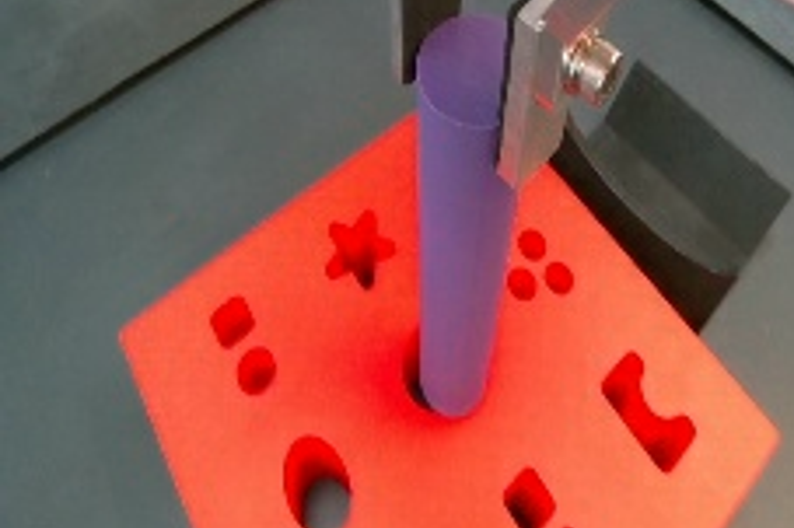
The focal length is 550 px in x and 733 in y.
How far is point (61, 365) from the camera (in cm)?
31.4
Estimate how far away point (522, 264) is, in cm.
29.5
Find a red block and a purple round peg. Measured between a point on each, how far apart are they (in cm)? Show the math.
Red block: pixel (606, 452), depth ≈ 25.2 cm
Purple round peg: pixel (466, 211), depth ≈ 15.2 cm
Gap across the image ≈ 10.9 cm
Depth gap = 25.2 - 15.2 = 10.0 cm
Distance = √(gap across the image² + depth gap²) = √(10.9² + 10.0²) = 14.8 cm
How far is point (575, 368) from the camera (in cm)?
27.0
